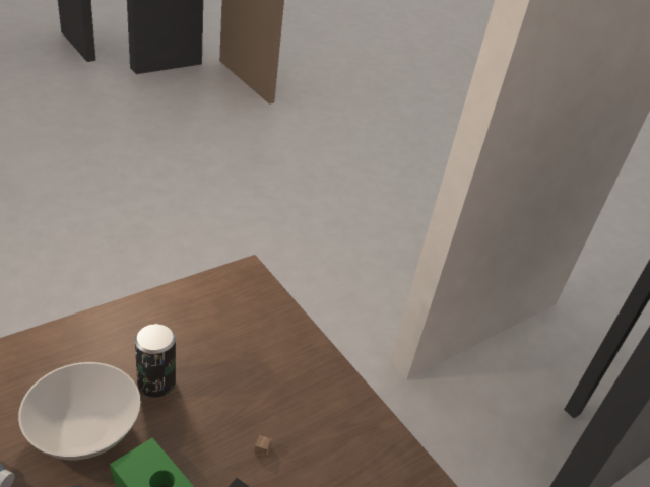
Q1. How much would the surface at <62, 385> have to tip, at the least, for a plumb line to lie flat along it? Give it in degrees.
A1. 32°

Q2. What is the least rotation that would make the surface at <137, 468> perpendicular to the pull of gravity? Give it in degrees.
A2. 0°

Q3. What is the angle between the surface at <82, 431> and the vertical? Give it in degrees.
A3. 90°

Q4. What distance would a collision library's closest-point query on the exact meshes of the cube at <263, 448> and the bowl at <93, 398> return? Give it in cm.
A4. 19.5 cm

